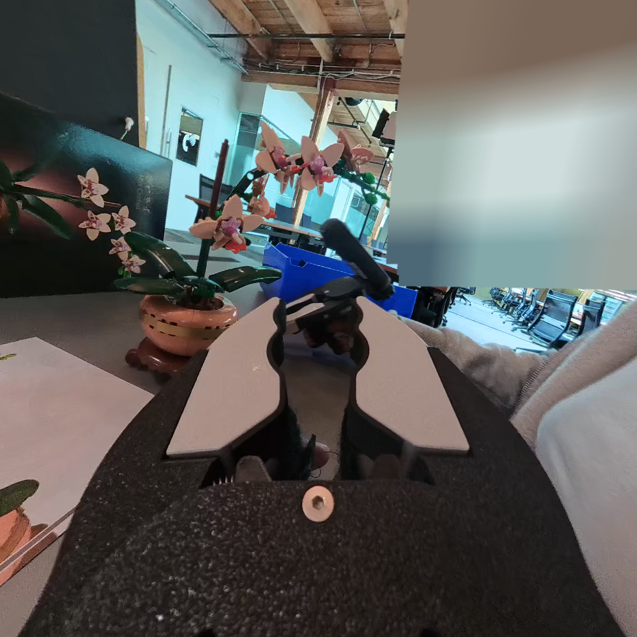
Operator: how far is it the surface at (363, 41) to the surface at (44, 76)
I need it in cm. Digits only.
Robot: 510.0
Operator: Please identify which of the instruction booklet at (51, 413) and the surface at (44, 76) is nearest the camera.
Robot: instruction booklet at (51, 413)
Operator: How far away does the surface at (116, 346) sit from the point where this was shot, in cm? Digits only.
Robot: 26.4
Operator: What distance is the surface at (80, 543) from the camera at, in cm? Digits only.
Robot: 4.8
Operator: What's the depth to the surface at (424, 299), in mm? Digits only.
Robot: 2022
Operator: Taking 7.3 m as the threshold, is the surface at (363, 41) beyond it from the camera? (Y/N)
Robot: N.
